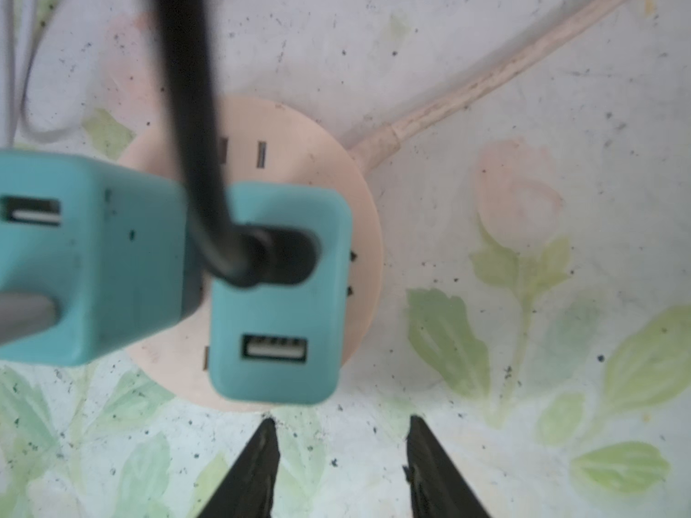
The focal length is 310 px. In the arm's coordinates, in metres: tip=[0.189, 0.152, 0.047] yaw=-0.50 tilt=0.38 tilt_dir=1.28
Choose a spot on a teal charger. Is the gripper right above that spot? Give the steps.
Teal charger: at (278, 326)
Where the gripper would land: (346, 372)
Offset right in the picture ≈ -0.008 m
Offset up in the picture ≈ 0.042 m
Picture right, in the arm's axes = (cos(yaw), sin(yaw)) = (cos(-0.50), sin(-0.50)) = (0.878, -0.479)
Picture up, in the arm's axes = (-sin(yaw), cos(yaw)) = (0.479, 0.878)
Move = offset right × picture right + offset up × picture up = -0.008 × (0.878, -0.479) + 0.042 × (0.479, 0.878) = (0.013, 0.041) m
Target = tip + move = (0.189, 0.152) + (0.013, 0.041) = (0.202, 0.193) m
Length of the move = √(0.013² + 0.041²) = 0.043 m
Lined up (within 0.02 m)? 0.043 ≥ 0.02, so no
